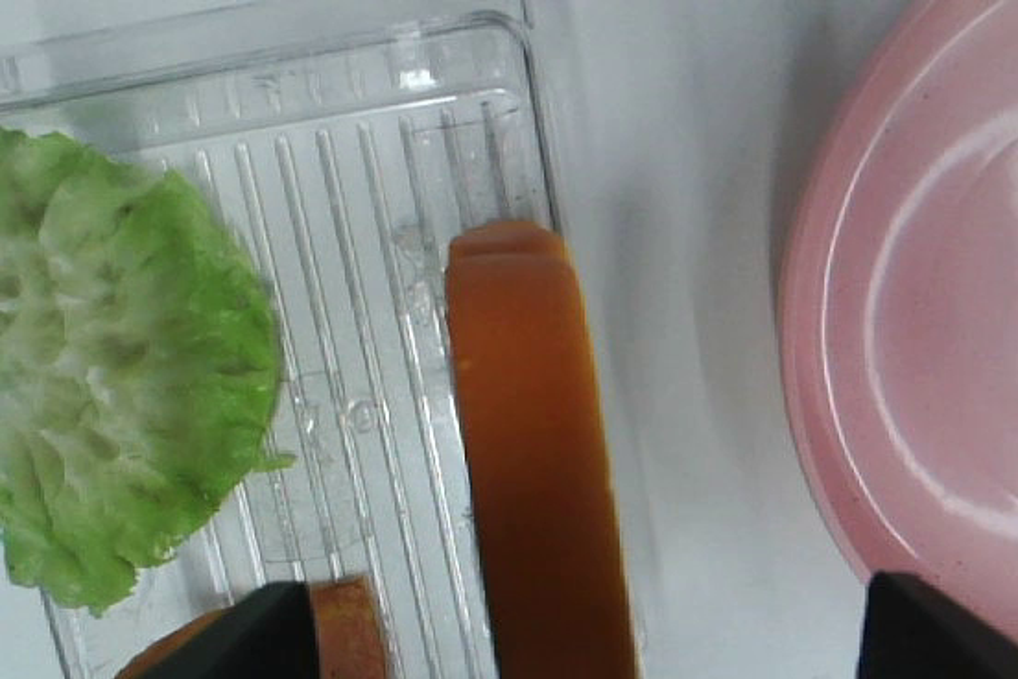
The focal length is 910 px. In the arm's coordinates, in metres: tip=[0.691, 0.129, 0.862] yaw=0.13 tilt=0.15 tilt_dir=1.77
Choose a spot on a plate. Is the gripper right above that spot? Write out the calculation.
Plate: at (982, 285)
Going straight down, the gripper lands at: (586, 641)
Gap right in the picture ≈ 0.105 m
Gap up in the picture ≈ 0.037 m
Picture right, in the arm's axes = (cos(yaw), sin(yaw)) = (cos(0.13), sin(0.13)) = (0.992, 0.130)
Picture up, in the arm's axes = (-sin(yaw), cos(yaw)) = (-0.130, 0.992)
Move = gap right × picture right + gap up × picture up = 0.105 × (0.992, 0.130) + 0.037 × (-0.130, 0.992) = (0.099, 0.050) m
New position = tip + move = (0.691, 0.129) + (0.099, 0.050) = (0.790, 0.179) m
Distance to move = √(0.099² + 0.050²) = 0.111 m
Lined up (within 0.02 m)? 0.111 ≥ 0.02, so no
